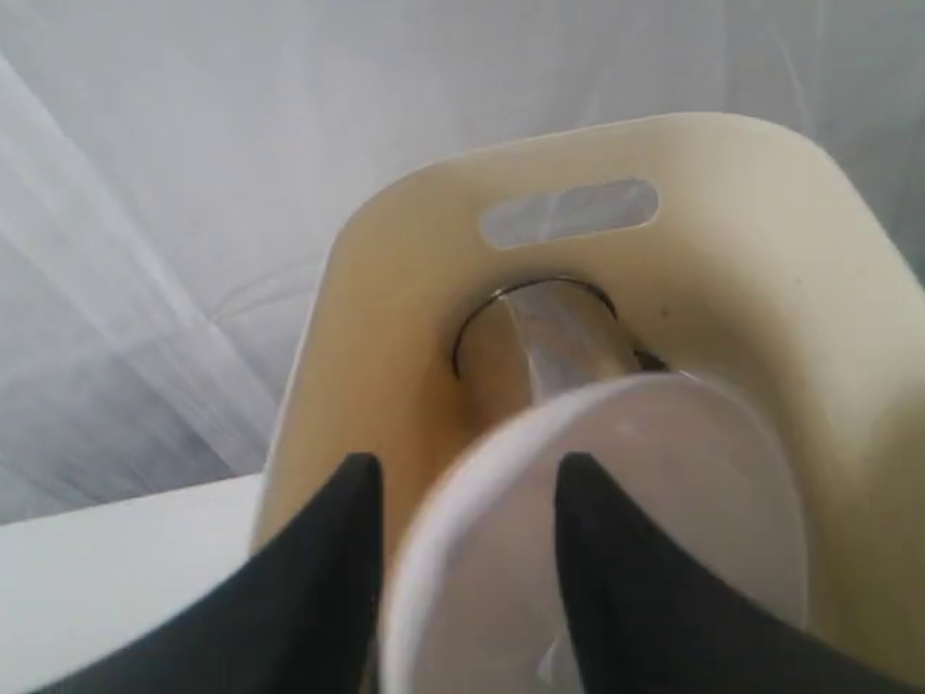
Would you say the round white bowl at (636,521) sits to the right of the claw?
Yes
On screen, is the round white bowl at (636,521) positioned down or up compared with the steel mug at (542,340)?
down
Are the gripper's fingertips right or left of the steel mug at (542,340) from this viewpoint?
left
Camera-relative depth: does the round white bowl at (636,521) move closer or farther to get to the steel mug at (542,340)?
farther
